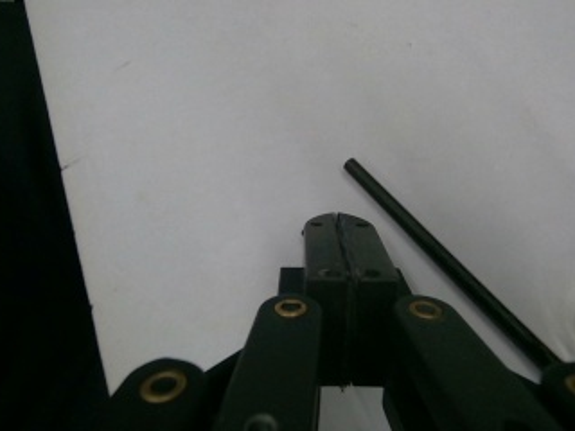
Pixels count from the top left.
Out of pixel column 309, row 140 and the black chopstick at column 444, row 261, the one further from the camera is pixel column 309, row 140.
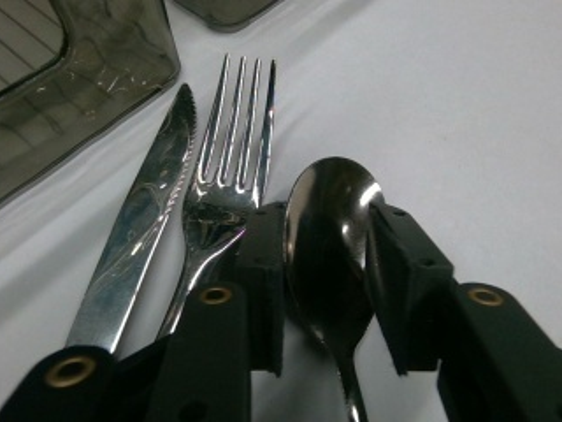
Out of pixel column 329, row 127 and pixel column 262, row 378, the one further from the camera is pixel column 329, row 127.
